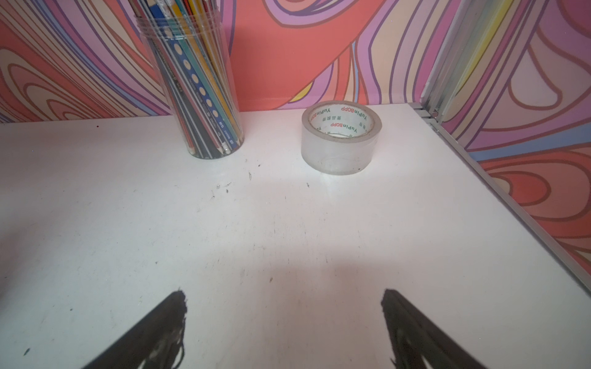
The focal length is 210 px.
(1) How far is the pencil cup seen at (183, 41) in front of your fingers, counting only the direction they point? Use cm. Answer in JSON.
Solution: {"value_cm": 17.4}
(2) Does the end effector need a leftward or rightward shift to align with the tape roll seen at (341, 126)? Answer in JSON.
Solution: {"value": "right"}
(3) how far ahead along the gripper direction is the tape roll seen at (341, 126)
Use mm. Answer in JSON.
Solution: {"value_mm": 251}
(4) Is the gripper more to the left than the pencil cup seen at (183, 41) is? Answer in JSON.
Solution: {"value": false}
